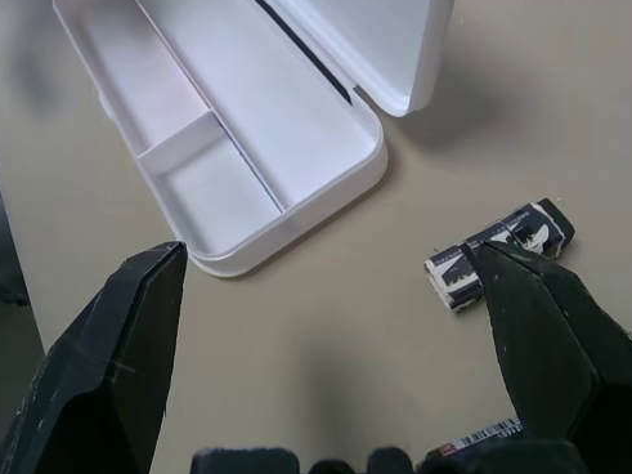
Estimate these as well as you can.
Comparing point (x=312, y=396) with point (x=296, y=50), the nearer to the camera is point (x=312, y=396).
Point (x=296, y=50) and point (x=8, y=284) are 33.1 cm apart.
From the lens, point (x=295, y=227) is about 18.4 cm away.
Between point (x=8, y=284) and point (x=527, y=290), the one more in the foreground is point (x=527, y=290).
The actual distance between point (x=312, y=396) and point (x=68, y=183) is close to 14.8 cm.
